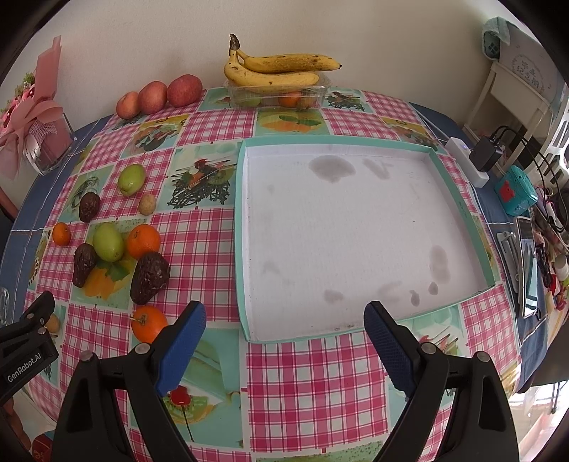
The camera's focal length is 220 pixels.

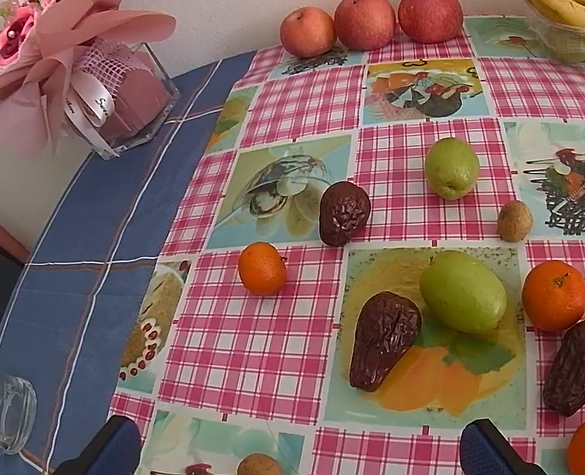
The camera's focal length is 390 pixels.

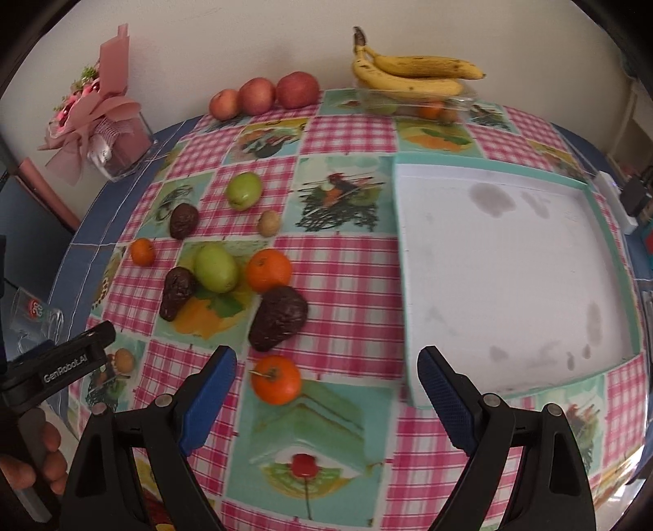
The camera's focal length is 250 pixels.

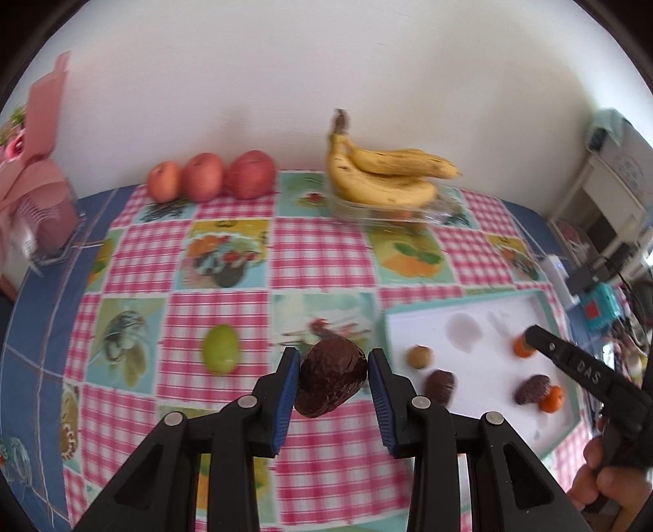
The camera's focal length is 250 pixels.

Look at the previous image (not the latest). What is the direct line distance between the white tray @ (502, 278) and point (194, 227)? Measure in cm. 32.6
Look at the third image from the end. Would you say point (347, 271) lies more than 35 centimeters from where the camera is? No
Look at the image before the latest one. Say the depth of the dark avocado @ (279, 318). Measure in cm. 17.2
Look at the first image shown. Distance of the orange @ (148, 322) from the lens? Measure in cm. 15.0
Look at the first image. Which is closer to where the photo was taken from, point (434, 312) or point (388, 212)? point (434, 312)
